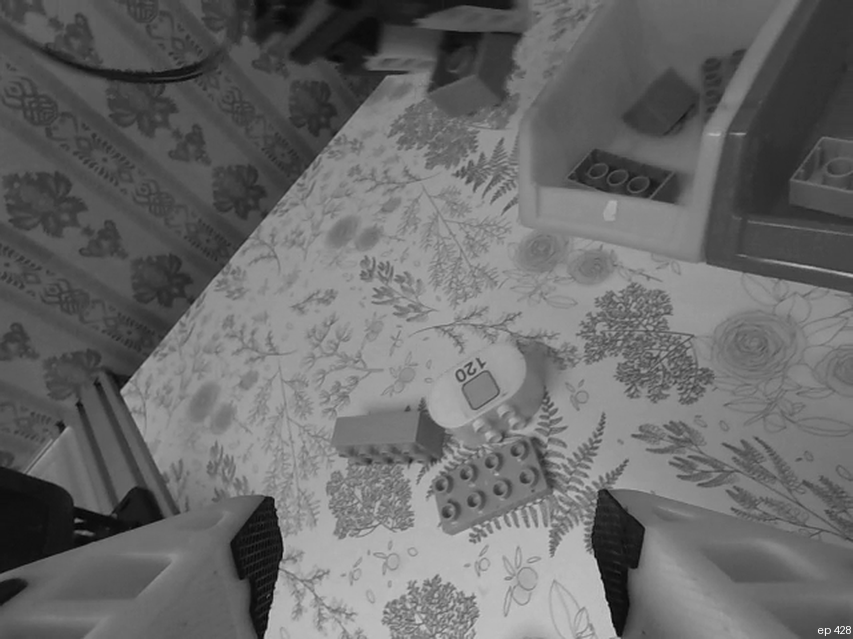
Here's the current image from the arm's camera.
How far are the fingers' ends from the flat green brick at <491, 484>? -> around 19.9 centimeters
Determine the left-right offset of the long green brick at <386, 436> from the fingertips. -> left 2.5 centimeters
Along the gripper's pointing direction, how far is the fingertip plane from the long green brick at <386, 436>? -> around 18.1 centimeters
